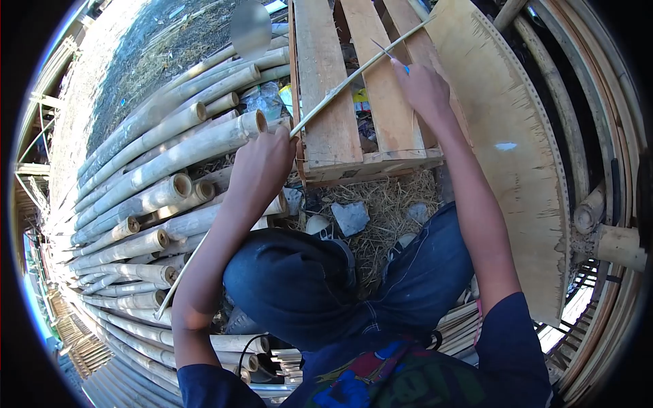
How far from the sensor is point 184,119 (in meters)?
0.610

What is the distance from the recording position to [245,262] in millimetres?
239

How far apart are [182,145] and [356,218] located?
582mm

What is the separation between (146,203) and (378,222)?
2.684 ft

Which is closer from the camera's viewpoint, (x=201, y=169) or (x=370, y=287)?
(x=370, y=287)

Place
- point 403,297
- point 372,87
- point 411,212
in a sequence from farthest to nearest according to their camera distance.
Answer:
point 411,212 > point 403,297 > point 372,87

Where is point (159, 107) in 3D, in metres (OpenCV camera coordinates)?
(-0.806, -0.431, 0.637)

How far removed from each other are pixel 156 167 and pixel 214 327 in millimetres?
731

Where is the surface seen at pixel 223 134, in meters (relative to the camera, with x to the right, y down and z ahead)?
(-0.280, -0.168, 0.454)

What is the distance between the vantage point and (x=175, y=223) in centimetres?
53.0

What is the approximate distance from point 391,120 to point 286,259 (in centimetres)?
28.7

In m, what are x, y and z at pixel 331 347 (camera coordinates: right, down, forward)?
(-0.006, 0.296, 0.346)

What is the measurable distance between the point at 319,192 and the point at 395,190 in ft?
0.876

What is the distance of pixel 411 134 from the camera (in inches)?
13.46

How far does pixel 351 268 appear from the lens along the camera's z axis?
0.553 meters

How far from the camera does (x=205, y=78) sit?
2.064ft

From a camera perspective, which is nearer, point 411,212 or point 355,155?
point 355,155

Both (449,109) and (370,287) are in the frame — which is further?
(370,287)

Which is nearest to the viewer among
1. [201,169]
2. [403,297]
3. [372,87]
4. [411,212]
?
[372,87]

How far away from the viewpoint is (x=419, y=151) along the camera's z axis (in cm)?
34.2

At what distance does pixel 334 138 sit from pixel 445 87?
223 mm

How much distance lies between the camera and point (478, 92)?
0.512 m

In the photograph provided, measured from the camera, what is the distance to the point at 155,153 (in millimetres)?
702
